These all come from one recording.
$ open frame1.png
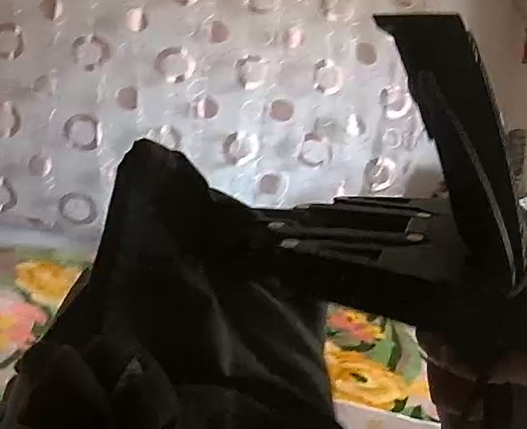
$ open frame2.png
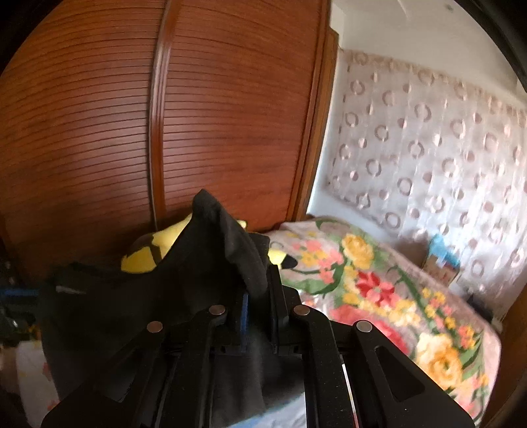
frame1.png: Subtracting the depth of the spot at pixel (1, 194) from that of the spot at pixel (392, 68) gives twenty-nine centimetres.
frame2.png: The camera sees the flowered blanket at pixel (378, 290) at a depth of seventy-two centimetres.
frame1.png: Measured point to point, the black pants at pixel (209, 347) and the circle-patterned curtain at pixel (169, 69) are one hundred seventy-six centimetres apart.
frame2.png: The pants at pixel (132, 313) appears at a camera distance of thirteen centimetres.
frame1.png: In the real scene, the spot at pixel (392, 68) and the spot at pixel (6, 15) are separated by one hundred fifty-six centimetres, point to point.
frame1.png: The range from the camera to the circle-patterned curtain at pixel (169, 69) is one hundred eighty-two centimetres.
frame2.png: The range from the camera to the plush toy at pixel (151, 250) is forty-five centimetres.
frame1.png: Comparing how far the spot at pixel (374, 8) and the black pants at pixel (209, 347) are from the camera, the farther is the spot at pixel (374, 8).
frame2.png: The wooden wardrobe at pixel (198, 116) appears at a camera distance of fifty-seven centimetres.
